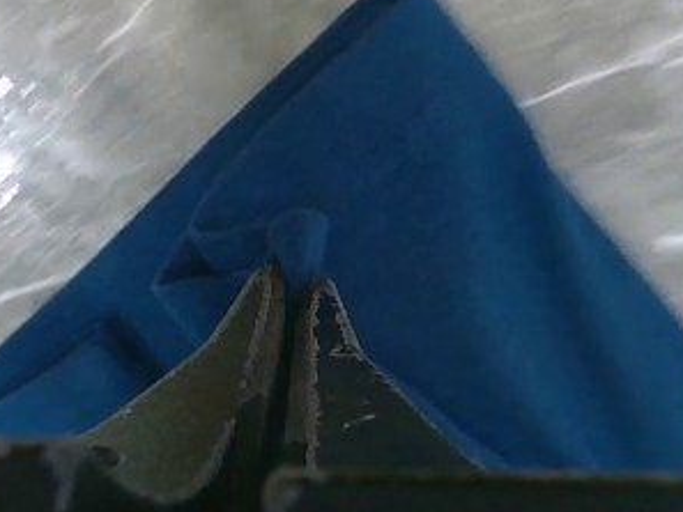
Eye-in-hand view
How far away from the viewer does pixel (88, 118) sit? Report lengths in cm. Looks like 17.9 cm.
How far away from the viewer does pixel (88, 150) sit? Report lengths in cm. Looks like 18.2 cm.
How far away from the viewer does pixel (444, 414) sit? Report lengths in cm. Looks like 20.6 cm.
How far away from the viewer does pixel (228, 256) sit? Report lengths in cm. Looks like 18.1 cm.
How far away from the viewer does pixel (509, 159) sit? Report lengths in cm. Looks like 19.2 cm.
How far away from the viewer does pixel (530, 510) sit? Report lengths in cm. Looks like 3.3 cm.
